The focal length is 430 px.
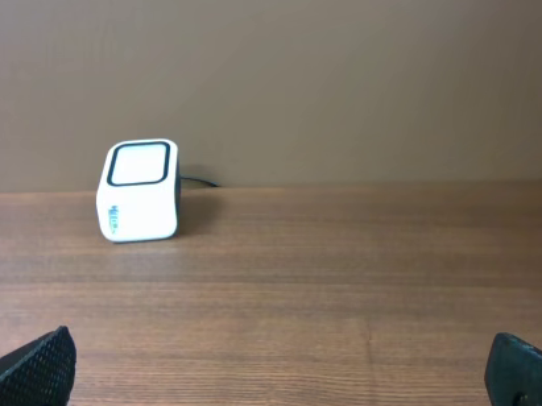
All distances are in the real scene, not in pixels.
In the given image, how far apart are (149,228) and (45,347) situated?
427 mm

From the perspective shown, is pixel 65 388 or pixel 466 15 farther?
pixel 466 15

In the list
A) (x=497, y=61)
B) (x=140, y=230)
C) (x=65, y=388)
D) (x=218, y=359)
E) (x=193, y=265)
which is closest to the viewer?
(x=65, y=388)

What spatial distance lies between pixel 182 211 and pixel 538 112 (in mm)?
505

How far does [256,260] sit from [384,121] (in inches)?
10.86

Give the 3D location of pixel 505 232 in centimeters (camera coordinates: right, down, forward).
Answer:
(27.5, 3.5, 49.3)

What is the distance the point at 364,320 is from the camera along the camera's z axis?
372mm

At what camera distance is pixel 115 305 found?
408mm

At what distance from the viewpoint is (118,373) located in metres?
0.333

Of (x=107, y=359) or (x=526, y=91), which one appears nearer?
(x=107, y=359)

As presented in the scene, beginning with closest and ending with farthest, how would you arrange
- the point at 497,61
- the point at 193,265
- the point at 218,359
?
the point at 218,359
the point at 193,265
the point at 497,61

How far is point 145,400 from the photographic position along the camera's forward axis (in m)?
0.309

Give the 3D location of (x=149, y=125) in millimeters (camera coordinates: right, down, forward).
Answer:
(-172, -110, 609)

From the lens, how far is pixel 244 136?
61.0cm

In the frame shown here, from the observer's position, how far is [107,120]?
0.608m

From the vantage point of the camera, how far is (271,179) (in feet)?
2.094

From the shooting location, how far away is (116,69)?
0.574 meters

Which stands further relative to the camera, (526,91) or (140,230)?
(526,91)

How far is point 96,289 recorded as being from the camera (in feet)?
1.412

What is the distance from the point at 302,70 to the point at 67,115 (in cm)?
33.5

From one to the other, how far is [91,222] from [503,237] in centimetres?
50.4

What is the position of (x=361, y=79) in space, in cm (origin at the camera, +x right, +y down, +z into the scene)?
(12.1, -16.4, 56.5)

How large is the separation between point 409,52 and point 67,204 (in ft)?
1.683
